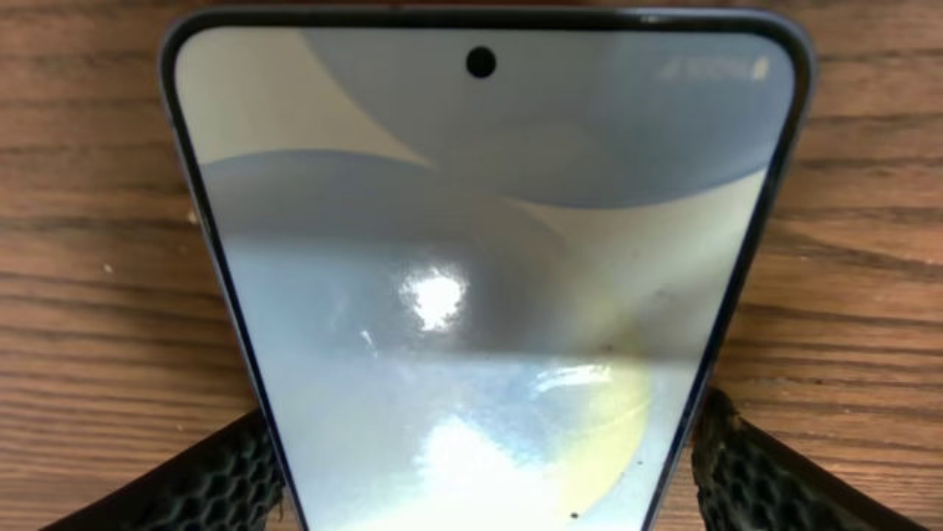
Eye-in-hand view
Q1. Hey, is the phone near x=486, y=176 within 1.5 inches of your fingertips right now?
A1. no

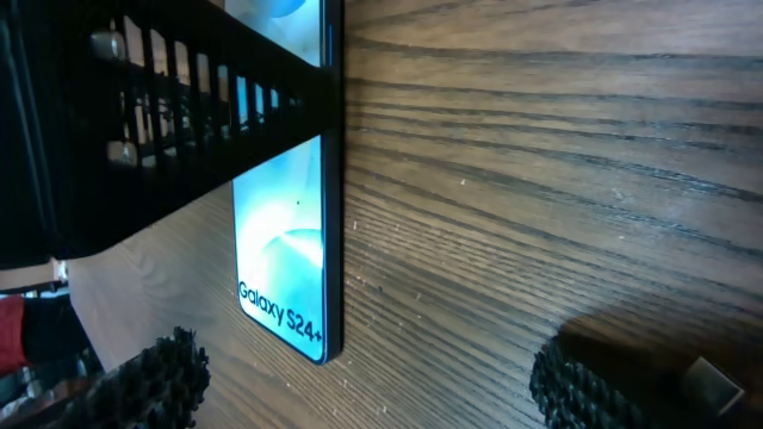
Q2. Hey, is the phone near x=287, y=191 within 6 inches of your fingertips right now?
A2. yes

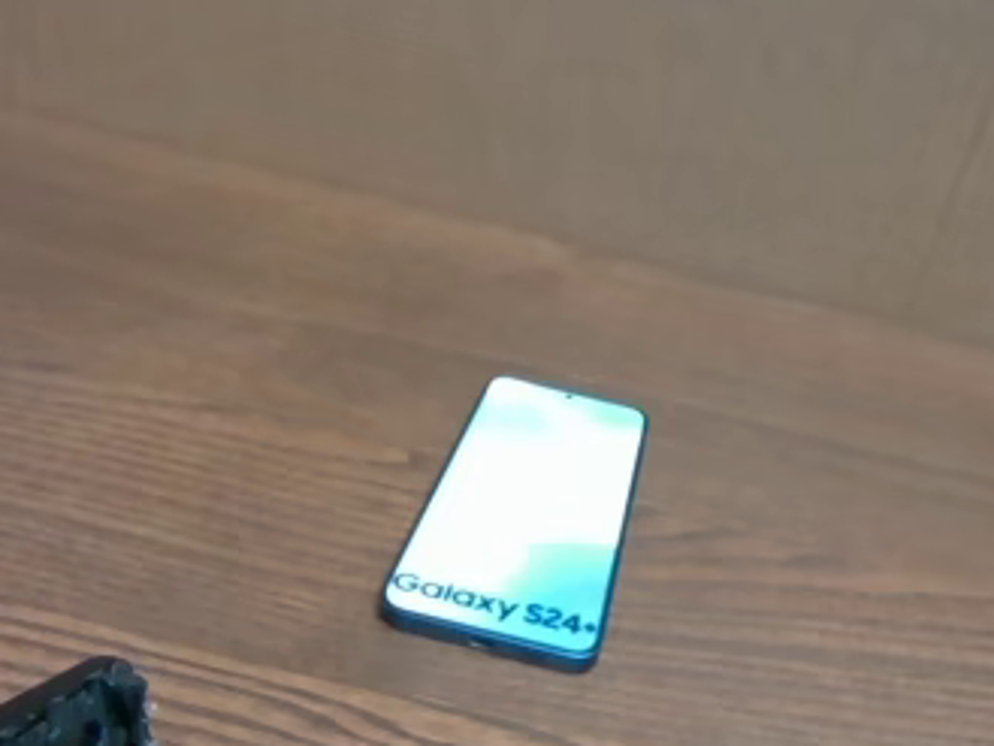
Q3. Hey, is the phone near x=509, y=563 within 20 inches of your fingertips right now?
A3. yes

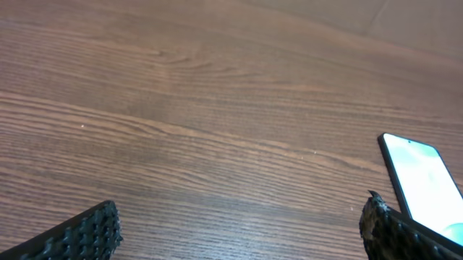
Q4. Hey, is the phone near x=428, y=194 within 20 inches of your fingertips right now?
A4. yes

